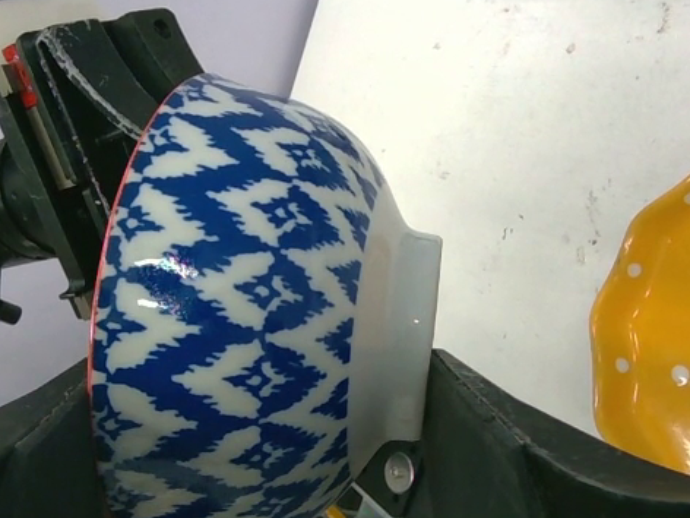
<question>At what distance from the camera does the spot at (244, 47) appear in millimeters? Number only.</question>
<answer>721</answer>
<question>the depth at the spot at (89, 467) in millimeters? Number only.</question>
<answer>106</answer>
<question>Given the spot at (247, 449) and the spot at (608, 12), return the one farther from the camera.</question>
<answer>spot at (608, 12)</answer>
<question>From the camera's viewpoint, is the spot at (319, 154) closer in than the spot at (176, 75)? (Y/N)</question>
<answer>Y.</answer>
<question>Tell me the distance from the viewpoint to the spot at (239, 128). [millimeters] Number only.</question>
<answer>118</answer>
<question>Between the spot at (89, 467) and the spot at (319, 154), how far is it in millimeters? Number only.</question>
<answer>71</answer>
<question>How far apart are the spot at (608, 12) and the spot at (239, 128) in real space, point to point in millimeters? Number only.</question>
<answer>388</answer>
